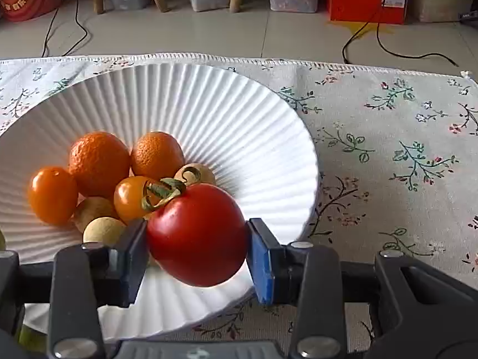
Distance to the camera of the red tomato near <196, 233>, compared with the white plate near <255, 110>: closer.
Considering only the image's vertical axis, the way the red tomato near <196, 233> lies from the white plate near <255, 110> is down.
